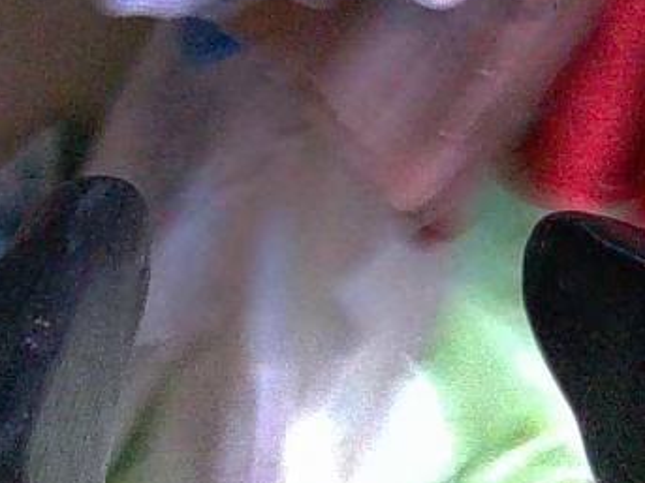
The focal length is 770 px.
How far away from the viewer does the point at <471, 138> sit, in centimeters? 18.9 centimeters
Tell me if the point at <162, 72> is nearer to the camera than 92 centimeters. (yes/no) yes
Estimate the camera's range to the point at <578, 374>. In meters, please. 0.095 meters
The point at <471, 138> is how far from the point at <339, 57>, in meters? 0.042 meters
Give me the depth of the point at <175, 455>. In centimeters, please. 32.8 centimeters
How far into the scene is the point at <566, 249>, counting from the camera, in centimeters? 9.6 centimeters
